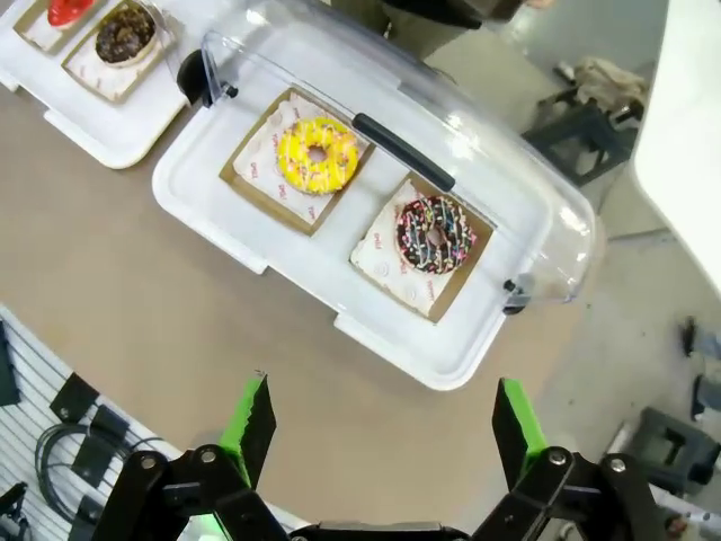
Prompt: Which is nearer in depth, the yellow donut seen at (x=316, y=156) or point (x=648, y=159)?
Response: The yellow donut seen at (x=316, y=156)

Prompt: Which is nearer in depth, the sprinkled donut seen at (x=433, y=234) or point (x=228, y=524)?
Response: Point (x=228, y=524)

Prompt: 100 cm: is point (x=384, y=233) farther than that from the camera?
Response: No

